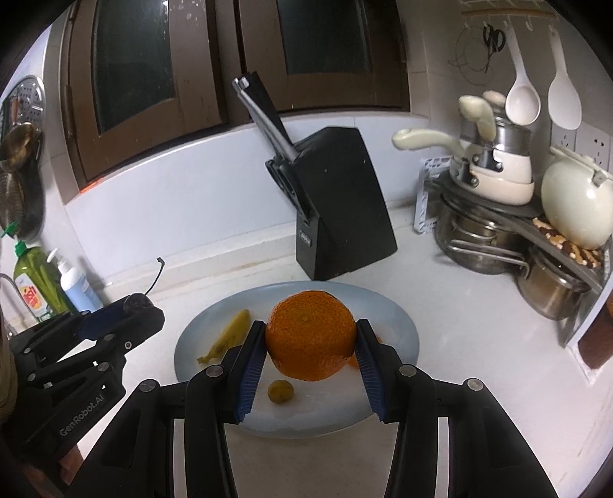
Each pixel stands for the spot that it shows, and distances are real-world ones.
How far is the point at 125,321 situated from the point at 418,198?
48.0 cm

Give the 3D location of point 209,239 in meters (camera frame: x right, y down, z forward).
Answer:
(-0.186, -0.045, 0.412)

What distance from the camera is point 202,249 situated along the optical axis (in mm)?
415

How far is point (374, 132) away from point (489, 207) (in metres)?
0.246

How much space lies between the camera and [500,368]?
0.680ft

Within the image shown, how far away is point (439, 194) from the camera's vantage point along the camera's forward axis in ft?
1.373

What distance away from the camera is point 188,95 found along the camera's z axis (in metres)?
0.277

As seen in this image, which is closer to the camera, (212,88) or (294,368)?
(294,368)

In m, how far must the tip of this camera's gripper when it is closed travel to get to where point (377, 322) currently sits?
0.196

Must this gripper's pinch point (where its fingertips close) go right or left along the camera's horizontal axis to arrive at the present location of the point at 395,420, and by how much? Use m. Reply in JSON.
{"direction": "right", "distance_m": 0.026}

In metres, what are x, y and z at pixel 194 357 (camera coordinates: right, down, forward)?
(-0.154, 0.127, 0.272)

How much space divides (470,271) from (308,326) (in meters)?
0.396

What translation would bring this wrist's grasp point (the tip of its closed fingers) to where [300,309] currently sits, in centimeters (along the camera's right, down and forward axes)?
(-0.5, -1.5, -2.3)

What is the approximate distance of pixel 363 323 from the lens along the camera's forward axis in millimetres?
107

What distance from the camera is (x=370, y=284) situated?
0.374 metres

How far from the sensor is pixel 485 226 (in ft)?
1.001

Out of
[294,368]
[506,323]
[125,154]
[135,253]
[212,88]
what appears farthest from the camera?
[135,253]

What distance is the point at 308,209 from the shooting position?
327 mm

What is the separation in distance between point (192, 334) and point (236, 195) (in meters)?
0.238

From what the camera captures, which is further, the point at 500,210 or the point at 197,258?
the point at 197,258

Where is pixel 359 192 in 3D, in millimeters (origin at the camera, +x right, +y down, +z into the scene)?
(70, -100, 320)

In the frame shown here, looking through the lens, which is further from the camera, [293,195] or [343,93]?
[343,93]

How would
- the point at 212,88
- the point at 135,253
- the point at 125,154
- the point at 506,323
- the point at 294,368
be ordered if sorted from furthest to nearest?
the point at 135,253
the point at 125,154
the point at 212,88
the point at 506,323
the point at 294,368

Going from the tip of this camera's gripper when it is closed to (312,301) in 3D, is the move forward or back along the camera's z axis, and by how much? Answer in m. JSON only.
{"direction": "back", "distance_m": 0.021}

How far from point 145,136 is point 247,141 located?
194 millimetres

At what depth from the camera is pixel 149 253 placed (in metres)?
0.385

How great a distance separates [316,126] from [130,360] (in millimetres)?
501
